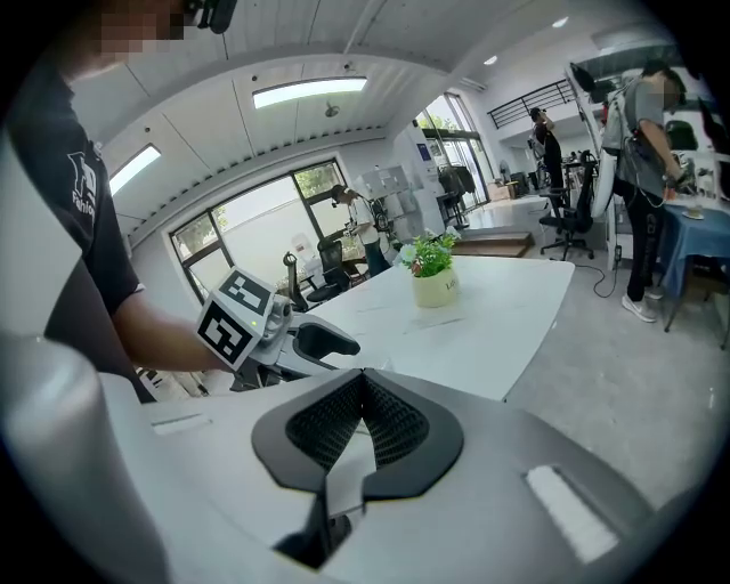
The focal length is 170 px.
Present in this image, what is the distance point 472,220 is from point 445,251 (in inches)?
160.20

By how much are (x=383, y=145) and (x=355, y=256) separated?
2.514m

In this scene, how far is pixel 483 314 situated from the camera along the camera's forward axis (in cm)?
30.9

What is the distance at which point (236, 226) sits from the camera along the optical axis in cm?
260.6

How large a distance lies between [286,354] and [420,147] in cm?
486.9

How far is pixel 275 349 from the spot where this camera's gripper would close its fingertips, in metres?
0.112

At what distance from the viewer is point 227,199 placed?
2.439m

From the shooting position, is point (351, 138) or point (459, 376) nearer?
point (459, 376)

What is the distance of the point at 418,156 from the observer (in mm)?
3379

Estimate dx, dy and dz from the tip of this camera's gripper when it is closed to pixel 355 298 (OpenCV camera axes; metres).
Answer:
(-0.036, -0.001, 0.572)

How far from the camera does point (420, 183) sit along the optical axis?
138.22 inches

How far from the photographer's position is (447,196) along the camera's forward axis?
11.268ft

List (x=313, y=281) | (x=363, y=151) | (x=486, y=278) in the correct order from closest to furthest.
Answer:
1. (x=486, y=278)
2. (x=313, y=281)
3. (x=363, y=151)

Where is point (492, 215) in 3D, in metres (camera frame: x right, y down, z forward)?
(2.885, -1.610, 3.266)

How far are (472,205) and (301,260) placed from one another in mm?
5185

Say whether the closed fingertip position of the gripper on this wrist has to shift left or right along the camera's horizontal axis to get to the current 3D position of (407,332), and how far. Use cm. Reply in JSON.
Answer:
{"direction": "right", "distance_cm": 9.8}

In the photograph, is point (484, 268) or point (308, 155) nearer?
point (484, 268)

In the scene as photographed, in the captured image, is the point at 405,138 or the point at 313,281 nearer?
the point at 313,281

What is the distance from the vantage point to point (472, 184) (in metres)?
3.795

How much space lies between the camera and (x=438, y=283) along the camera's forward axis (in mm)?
386

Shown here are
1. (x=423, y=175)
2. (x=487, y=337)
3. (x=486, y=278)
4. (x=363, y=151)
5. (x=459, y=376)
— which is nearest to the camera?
(x=459, y=376)

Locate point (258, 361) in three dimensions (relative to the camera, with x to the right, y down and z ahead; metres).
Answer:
(-0.108, 0.076, 0.148)

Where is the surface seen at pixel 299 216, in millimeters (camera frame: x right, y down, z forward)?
(-1264, -1311, 3015)

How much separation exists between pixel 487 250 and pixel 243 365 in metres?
2.782

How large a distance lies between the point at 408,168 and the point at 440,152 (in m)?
1.690

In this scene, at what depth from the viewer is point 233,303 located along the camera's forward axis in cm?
13.7

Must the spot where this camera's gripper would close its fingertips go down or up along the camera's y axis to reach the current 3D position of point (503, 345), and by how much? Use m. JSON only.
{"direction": "down", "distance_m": 0.042}
